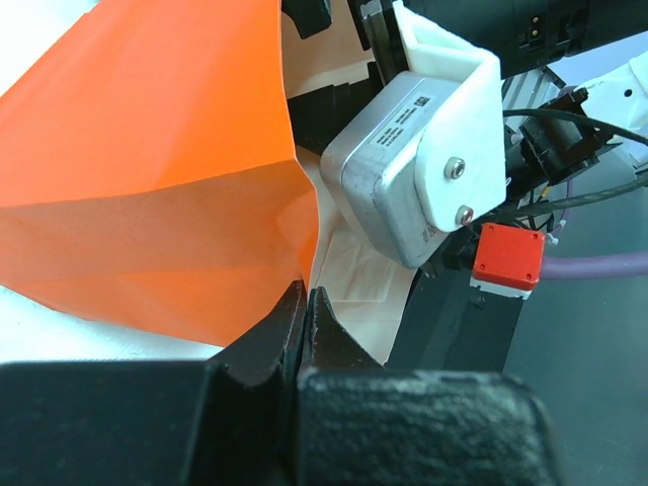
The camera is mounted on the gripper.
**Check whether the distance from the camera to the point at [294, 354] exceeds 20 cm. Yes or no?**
no

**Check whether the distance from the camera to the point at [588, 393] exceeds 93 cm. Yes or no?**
no

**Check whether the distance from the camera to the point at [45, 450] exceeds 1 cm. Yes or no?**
yes

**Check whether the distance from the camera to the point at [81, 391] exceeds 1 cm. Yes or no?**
yes

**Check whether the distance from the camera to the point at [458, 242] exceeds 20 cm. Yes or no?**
no

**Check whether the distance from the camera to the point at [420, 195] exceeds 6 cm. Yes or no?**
yes

